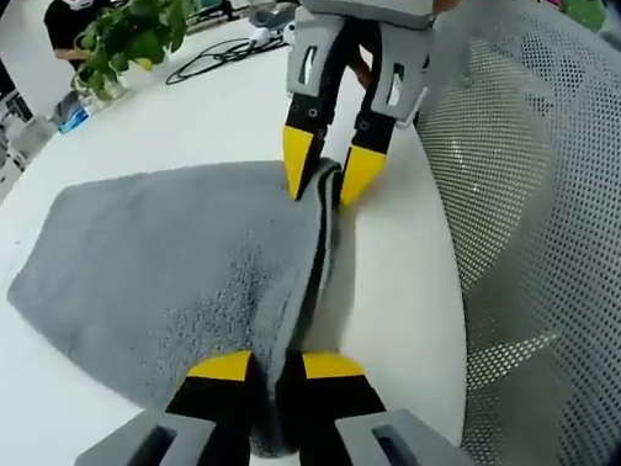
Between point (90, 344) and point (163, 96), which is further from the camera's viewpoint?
point (163, 96)

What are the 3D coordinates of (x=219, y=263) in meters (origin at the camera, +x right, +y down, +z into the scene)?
(-0.055, 0.019, 0.152)

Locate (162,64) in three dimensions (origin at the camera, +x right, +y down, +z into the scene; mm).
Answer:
(-390, -462, 515)

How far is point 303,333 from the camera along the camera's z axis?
0.129m

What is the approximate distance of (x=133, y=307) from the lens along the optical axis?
137mm

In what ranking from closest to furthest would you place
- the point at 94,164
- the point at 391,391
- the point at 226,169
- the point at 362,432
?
the point at 362,432 < the point at 391,391 < the point at 226,169 < the point at 94,164

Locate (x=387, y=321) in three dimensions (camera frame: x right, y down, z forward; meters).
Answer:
(0.042, 0.046, 0.129)

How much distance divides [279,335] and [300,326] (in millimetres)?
13

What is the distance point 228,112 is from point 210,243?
208 millimetres

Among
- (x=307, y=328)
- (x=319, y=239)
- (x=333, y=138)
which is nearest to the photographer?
(x=307, y=328)

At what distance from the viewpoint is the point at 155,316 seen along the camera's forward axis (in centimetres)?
13.3

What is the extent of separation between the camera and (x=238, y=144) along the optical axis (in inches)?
9.54

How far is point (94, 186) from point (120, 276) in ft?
0.520

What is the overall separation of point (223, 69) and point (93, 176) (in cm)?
32.9

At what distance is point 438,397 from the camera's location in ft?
0.330

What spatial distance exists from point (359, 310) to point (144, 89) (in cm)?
72.1

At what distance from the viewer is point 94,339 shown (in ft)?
0.403

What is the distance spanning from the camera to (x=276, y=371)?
0.104 m

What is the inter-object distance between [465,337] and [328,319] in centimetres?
7.8

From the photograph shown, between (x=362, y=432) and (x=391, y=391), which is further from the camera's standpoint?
(x=391, y=391)

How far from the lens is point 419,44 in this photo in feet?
0.370

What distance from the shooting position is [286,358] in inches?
4.30

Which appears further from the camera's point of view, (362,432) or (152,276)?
(152,276)
